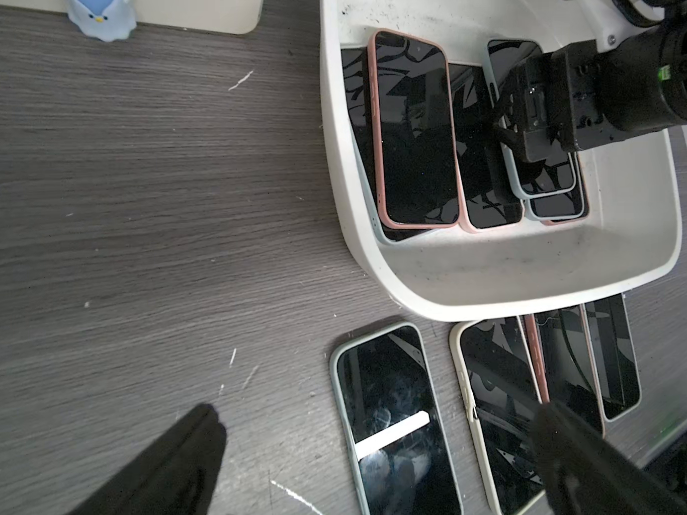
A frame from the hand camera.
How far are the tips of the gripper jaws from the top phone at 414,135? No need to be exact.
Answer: 21cm.
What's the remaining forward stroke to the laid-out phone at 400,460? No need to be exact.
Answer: 8cm.
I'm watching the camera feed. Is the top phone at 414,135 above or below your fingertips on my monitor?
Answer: Above.
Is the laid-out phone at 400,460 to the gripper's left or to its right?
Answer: Right.
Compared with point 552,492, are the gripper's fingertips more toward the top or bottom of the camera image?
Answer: Top.
